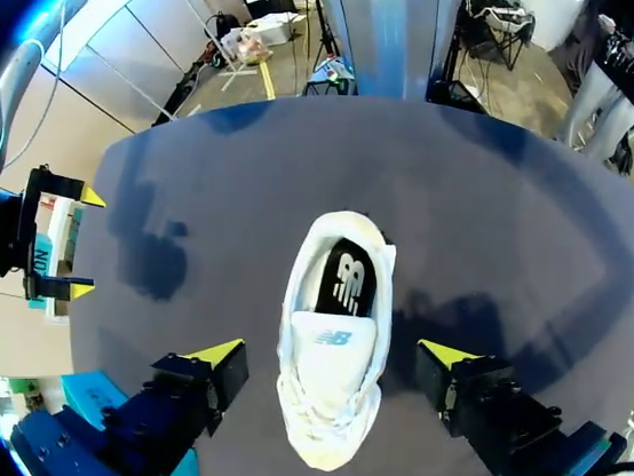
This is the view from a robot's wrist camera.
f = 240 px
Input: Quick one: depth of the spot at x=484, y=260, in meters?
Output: Its depth is about 0.241 m.
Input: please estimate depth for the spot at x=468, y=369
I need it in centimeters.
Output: Around 6.5 cm.
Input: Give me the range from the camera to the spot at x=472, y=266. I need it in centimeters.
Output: Close to 24.4 cm.
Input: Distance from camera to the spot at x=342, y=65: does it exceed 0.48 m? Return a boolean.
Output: true
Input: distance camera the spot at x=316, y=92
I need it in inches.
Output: Depth: 36.8 in.
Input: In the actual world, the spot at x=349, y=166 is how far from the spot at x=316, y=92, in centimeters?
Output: approx 83.4 cm
